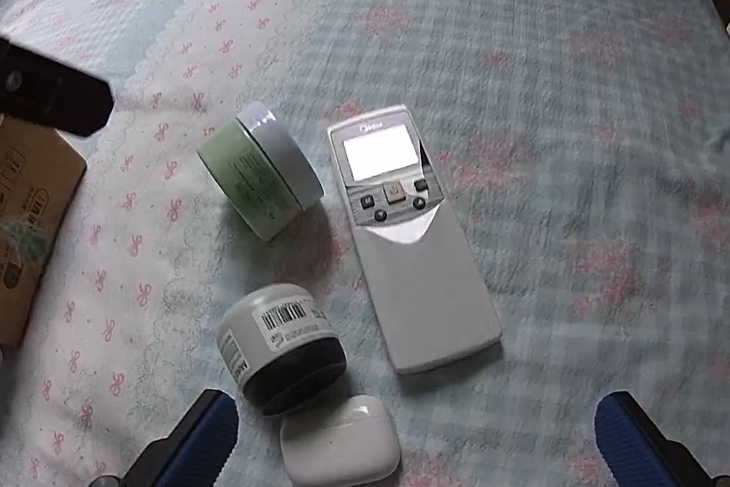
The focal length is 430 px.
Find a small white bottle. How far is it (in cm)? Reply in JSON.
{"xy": [281, 348], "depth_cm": 18.0}
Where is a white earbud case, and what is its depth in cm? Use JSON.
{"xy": [339, 454], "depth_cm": 19.2}
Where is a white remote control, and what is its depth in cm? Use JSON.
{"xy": [412, 245], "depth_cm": 22.7}
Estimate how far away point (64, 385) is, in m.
0.203
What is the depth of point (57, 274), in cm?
23.3
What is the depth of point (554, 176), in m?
0.239
